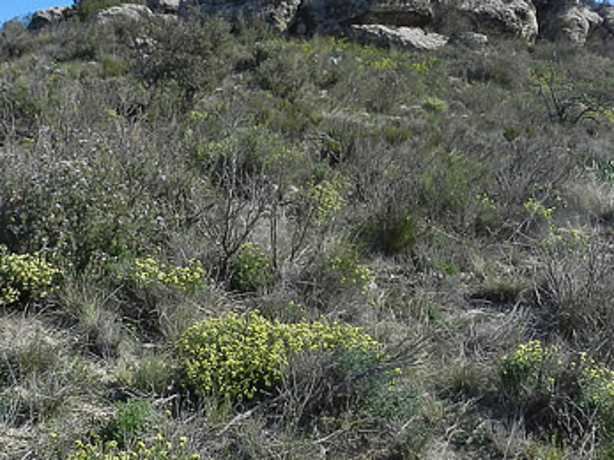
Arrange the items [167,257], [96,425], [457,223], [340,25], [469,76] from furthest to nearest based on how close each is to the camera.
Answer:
[340,25], [469,76], [457,223], [167,257], [96,425]

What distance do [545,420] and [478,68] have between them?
13.4 m

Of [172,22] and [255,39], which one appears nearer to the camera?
[172,22]

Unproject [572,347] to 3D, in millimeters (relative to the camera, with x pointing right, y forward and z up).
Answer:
(1809, 4398, -801)

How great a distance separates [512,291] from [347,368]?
7.23 feet

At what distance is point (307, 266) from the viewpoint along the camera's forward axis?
5083 mm

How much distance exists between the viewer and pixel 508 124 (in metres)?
11.4

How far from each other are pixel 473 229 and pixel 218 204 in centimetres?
261

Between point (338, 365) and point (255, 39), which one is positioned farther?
point (255, 39)

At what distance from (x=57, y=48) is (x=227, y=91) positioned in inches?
211

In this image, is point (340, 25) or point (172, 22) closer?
point (172, 22)

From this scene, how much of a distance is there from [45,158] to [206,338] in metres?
2.36

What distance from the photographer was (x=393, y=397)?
3587 mm

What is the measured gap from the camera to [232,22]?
18193mm

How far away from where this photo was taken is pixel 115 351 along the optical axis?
3981mm

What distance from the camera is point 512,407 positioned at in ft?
12.4

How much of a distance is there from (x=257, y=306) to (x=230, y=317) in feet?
2.22

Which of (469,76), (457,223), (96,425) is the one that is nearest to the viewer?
(96,425)

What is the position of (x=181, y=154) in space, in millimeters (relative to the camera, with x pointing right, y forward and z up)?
(-1297, 6676, 778)

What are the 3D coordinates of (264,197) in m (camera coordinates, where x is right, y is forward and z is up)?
(-0.38, 5.81, 0.29)

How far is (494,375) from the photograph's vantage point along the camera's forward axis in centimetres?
398

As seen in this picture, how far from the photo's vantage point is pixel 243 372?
11.7 feet

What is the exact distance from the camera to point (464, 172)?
7457 mm
